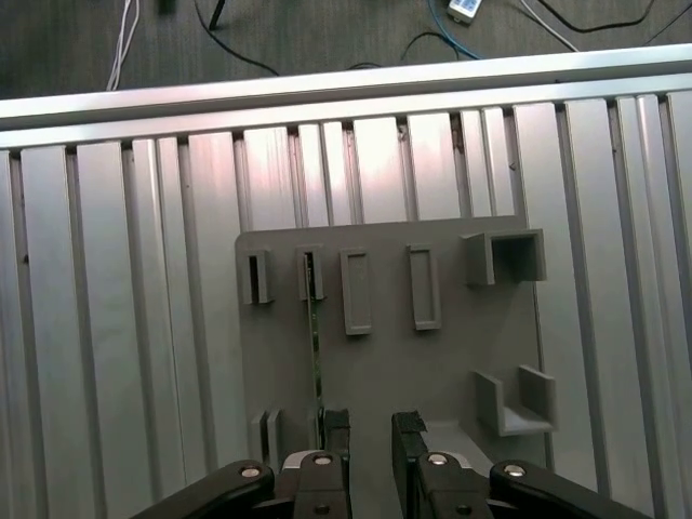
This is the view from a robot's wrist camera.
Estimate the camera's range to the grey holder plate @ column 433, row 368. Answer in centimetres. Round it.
30 cm.

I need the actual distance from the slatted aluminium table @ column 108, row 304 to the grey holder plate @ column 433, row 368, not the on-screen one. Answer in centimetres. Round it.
23 cm.

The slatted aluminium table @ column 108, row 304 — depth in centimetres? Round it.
30 cm.

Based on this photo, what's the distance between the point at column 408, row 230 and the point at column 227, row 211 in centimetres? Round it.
13 cm.

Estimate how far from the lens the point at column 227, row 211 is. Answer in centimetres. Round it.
31 cm.

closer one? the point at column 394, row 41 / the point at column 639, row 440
The point at column 639, row 440.

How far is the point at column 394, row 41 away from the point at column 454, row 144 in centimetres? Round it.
99 cm.

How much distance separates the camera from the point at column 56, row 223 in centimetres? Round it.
30 cm.

